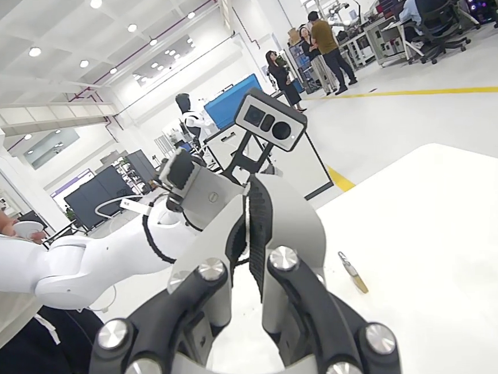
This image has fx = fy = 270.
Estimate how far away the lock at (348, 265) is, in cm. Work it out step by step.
Real size ≈ 6.9 cm
Opposite edges: (339, 251), (365, 293)
Size in the image = √((365 − 339)² + (293 − 251)²) = 49 px
Depth = focal length × real size / size in the image = 270 × 6.9 / 49 = 38.0 cm
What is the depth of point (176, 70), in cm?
630.2
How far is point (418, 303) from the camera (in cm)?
32.5
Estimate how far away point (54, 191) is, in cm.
636.8
